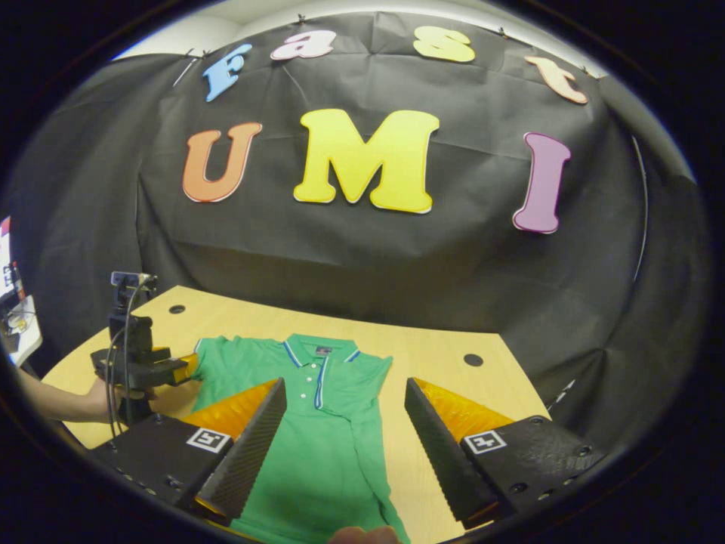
Question: Does the camera see the shirt at pixel x=317, y=423 from a shorter distance than point x=161, y=373? (Y/N)
Answer: N

Question: From the camera's point of view, is point x=405, y=453 or point x=439, y=268 farther away?
Answer: Point x=439, y=268

Question: I need to know if point x=218, y=217 is closer than 370 millimetres to the camera. (Y/N)
Answer: N

Question: How much distance separates the camera from point x=307, y=376?
Answer: 432 millimetres

Question: How far from point x=439, y=268 is the shirt at pixel x=317, y=423?
Answer: 493 millimetres

